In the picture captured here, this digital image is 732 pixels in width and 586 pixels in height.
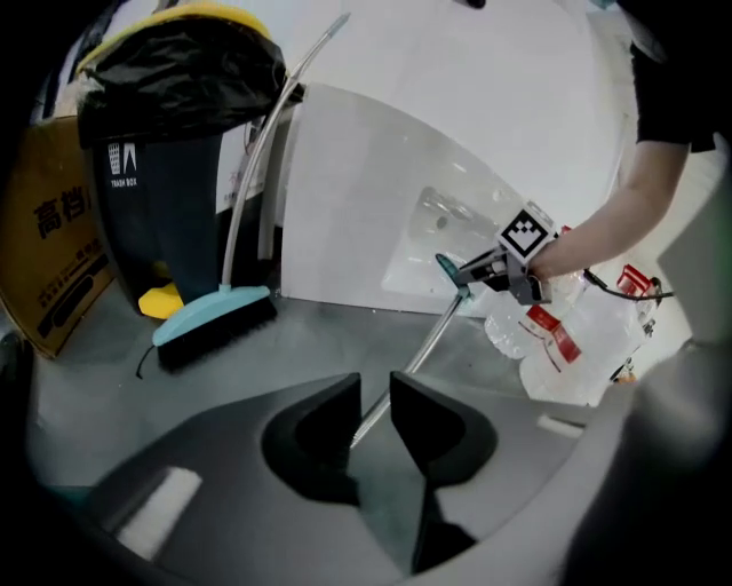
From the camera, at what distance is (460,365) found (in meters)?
0.484

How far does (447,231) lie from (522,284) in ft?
0.859

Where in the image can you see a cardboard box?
(52, 252)

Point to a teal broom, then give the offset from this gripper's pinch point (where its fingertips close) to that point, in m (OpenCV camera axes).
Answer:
[217,326], offset (-0.320, 0.018, 0.177)

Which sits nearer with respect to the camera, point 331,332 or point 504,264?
point 504,264

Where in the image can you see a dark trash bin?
[172, 137]

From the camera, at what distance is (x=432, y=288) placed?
0.575 metres

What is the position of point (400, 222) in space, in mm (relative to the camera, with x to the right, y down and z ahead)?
(77, -169, 396)

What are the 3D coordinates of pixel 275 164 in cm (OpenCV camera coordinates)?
(-25.7, -35.1, 37.4)

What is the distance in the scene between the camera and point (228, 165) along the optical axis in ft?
0.584

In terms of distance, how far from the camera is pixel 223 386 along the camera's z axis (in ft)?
0.806

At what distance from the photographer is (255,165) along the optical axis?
0.734 ft

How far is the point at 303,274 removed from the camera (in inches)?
17.25

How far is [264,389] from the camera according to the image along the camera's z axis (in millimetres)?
277

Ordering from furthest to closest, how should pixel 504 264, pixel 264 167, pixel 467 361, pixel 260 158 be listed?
pixel 467 361
pixel 264 167
pixel 260 158
pixel 504 264

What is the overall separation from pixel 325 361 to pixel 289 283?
22.9 centimetres

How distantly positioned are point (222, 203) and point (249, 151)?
0.326 feet

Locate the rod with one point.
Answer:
(429, 343)

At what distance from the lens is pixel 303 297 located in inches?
19.10

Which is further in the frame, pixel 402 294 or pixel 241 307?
pixel 402 294

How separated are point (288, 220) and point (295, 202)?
4.4cm
